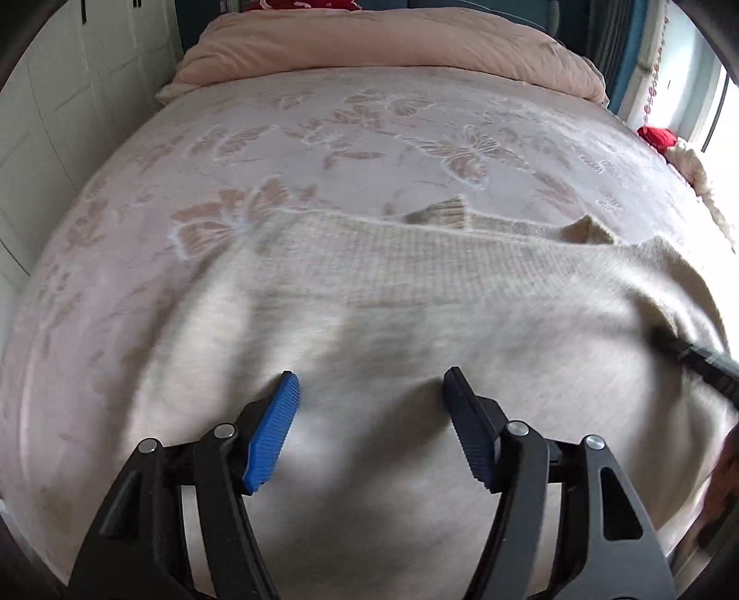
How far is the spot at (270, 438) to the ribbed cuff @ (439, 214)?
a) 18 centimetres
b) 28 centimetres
a) 18 centimetres

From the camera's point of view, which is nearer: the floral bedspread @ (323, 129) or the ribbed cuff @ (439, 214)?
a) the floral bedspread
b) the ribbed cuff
b) the ribbed cuff

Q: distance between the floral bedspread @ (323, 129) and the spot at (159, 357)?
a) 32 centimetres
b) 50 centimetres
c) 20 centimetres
a) 32 centimetres

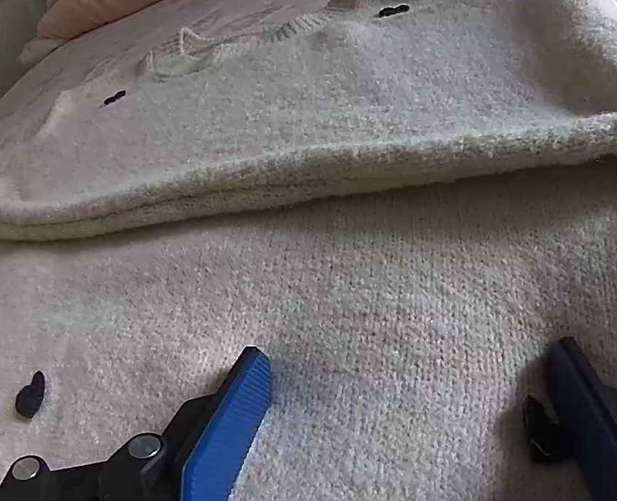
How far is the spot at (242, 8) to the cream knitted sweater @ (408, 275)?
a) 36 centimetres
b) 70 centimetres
a) 36 centimetres

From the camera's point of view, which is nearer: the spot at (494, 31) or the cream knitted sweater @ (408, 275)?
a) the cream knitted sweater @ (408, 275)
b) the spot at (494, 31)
a) the cream knitted sweater @ (408, 275)

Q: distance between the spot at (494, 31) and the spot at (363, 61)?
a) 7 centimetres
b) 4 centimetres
a) 7 centimetres

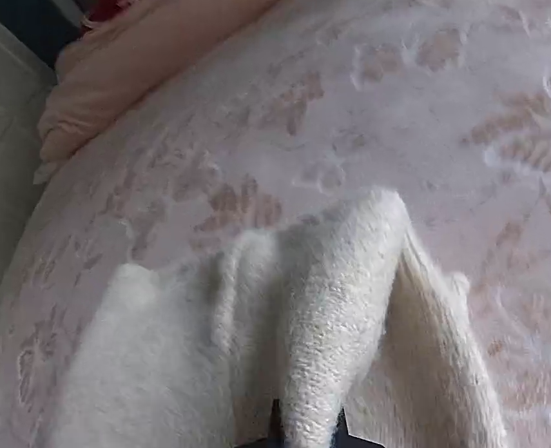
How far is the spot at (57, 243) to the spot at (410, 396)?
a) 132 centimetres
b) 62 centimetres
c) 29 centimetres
b) 62 centimetres

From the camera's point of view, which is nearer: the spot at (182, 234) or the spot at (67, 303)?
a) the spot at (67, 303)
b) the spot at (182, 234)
b) the spot at (182, 234)

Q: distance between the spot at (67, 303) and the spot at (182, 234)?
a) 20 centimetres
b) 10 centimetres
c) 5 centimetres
a) 20 centimetres

